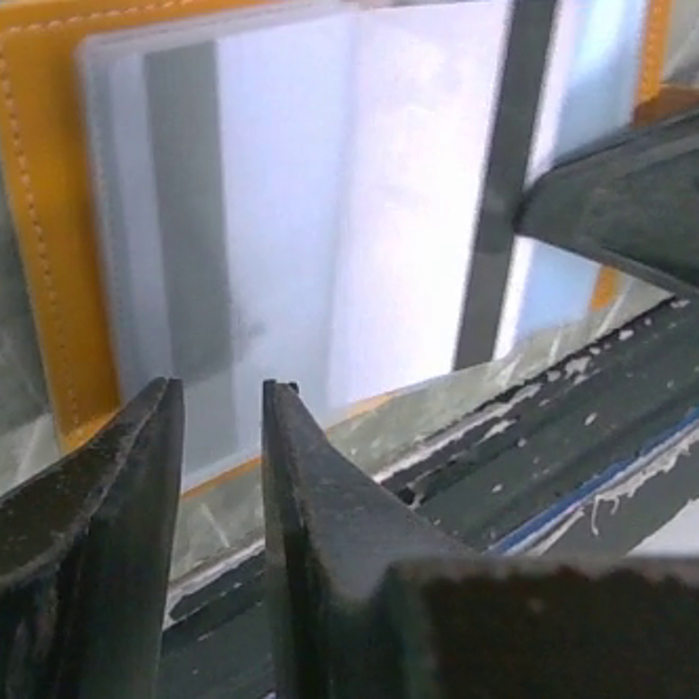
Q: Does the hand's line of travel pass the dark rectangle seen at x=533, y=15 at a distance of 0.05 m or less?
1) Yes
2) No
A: 2)
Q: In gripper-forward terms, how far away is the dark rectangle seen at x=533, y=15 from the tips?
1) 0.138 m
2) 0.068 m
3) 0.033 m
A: 2)
